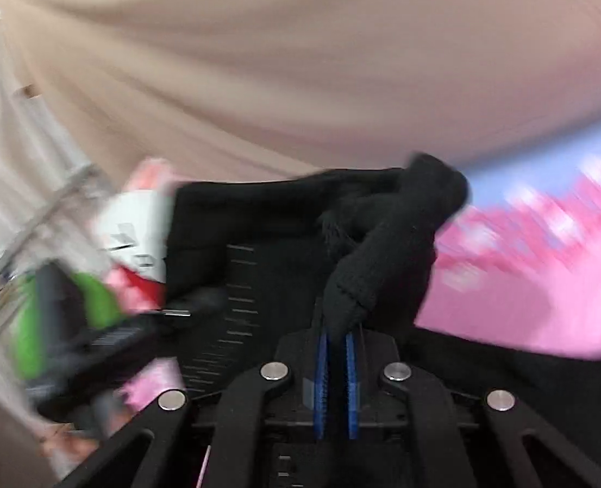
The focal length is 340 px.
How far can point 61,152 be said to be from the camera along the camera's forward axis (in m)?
0.812

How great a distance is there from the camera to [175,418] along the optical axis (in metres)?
0.067

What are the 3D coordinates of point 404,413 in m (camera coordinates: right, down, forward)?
(0.023, 0.041, 0.070)

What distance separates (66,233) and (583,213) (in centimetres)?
122.1

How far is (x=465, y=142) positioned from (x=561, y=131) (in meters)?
0.140

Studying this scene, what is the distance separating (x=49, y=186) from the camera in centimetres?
83.0

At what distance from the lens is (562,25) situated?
0.203 m

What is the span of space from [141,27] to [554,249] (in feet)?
1.969

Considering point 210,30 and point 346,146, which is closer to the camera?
point 210,30

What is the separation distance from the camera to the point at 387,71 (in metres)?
0.328

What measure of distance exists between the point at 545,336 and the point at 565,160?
0.229 metres

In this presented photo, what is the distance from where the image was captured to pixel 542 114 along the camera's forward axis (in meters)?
0.314

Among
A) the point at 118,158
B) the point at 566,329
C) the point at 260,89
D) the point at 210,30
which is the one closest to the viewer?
the point at 566,329

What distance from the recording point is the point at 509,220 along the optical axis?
1.054 feet

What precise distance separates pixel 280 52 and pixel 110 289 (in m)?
0.725

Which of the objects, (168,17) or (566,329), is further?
(168,17)

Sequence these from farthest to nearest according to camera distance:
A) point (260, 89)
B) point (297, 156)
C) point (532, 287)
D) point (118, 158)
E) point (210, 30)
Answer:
1. point (118, 158)
2. point (297, 156)
3. point (260, 89)
4. point (210, 30)
5. point (532, 287)

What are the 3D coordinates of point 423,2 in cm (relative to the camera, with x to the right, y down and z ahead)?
(11.2, -23.0, 24.4)

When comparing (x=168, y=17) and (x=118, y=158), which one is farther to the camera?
(x=118, y=158)

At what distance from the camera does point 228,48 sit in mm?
369

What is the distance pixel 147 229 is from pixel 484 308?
69.6cm

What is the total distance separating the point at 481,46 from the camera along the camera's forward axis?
0.262 metres

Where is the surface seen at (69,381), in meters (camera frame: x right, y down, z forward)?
(-0.138, 0.082, 0.151)
